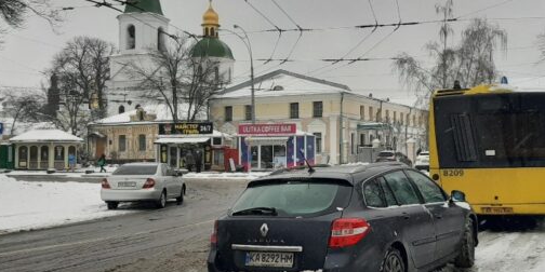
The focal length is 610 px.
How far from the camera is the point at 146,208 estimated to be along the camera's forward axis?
20.1m

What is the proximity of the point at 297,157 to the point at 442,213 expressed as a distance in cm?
4209

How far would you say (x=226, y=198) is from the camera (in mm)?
23994

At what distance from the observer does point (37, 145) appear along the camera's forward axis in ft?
183

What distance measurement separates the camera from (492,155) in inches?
466

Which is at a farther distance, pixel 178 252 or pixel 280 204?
pixel 178 252

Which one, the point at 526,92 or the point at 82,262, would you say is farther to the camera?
the point at 526,92

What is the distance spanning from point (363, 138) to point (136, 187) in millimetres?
46273

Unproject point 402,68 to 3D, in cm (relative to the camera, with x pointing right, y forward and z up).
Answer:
(1013, 4672, 525)

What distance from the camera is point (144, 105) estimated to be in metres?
77.8

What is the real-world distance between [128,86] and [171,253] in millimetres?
68349

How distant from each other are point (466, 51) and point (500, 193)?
119 ft

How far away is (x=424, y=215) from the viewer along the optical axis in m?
6.71

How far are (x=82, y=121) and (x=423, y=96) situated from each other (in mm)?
44178

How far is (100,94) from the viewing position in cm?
7941

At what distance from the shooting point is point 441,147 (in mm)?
12360

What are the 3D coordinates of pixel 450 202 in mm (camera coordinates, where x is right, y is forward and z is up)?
(2270, 7644, -850)

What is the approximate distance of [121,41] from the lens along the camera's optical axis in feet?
239

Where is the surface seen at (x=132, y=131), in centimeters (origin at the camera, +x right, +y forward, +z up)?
(-1470, 6524, 52)

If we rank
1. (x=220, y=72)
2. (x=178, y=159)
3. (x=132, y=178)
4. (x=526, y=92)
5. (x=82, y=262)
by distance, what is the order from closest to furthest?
(x=82, y=262) < (x=526, y=92) < (x=132, y=178) < (x=178, y=159) < (x=220, y=72)

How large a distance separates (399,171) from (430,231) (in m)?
0.79

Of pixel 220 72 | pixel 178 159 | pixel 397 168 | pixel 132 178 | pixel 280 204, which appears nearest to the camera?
pixel 280 204

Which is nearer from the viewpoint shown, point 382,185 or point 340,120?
point 382,185
